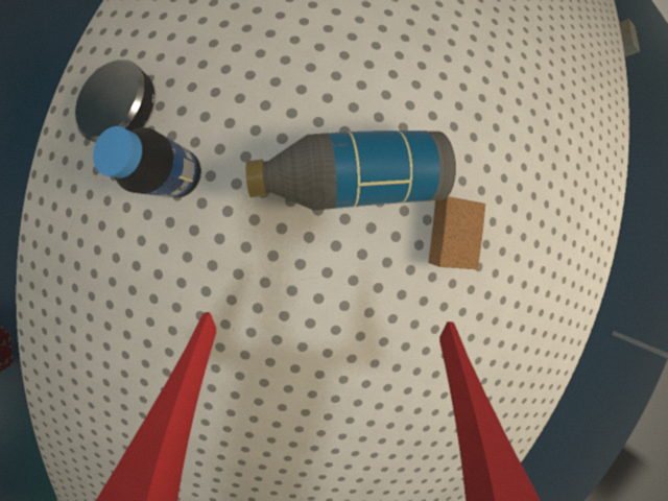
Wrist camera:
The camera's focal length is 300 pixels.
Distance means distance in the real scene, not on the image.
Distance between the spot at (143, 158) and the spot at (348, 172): 14.0 centimetres
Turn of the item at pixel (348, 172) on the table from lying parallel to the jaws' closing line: 8°
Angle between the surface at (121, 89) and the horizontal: 0°
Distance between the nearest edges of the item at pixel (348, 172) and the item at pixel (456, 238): 0.9 centimetres
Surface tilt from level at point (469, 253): 0°
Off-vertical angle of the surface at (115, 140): 90°
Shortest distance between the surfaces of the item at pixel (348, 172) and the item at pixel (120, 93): 12.0 centimetres
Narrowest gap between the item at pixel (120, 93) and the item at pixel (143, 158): 3.9 centimetres
